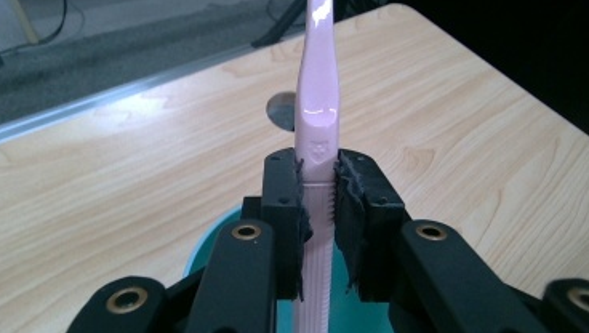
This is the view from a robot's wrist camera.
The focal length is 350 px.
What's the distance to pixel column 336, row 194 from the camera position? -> 10 cm
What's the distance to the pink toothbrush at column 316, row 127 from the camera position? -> 10 cm
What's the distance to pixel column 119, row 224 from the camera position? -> 23 cm
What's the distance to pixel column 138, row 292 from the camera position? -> 6 cm
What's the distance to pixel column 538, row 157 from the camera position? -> 34 cm
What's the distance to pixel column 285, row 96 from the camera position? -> 33 cm
